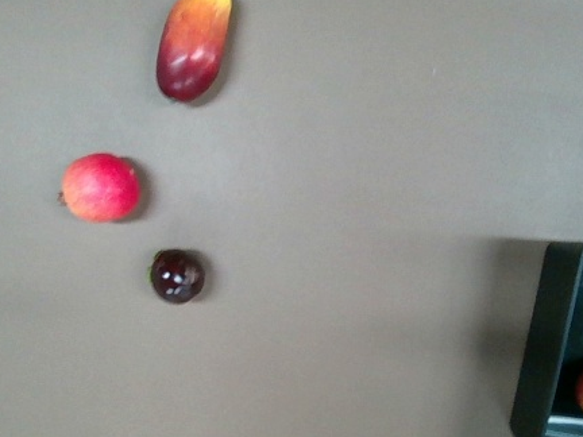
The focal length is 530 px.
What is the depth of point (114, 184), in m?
0.547
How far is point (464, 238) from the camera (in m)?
0.570
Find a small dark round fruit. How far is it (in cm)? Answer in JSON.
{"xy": [177, 273], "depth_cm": 56.2}
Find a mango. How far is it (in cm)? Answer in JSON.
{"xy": [197, 23], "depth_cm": 51.8}
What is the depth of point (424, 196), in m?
0.568
